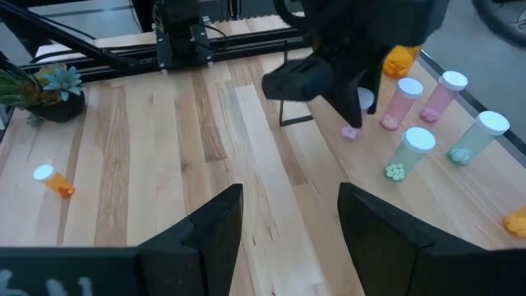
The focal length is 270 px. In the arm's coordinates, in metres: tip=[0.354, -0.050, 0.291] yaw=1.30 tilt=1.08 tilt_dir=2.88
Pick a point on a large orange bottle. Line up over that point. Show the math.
Large orange bottle: at (400, 59)
Spot straight below the gripper: below the image
Error right in the image ~ 0.173 m
Error up in the image ~ 0.282 m
Image right, in the arm's axes = (cos(yaw), sin(yaw)) = (cos(1.30), sin(1.30)) = (0.267, 0.964)
Image up, in the arm's axes = (-sin(yaw), cos(yaw)) = (-0.964, 0.267)
Move = error right * image right + error up * image up = 0.173 * (0.267, 0.964) + 0.282 * (-0.964, 0.267) = (-0.226, 0.242) m
Goal = tip + move = (0.354, -0.050) + (-0.226, 0.242) = (0.128, 0.192) m
Distance to move = sqrt((-0.226)**2 + 0.242**2) = 0.331 m
Already lined up (within 0.02 m)? 0.331 >= 0.02, so no
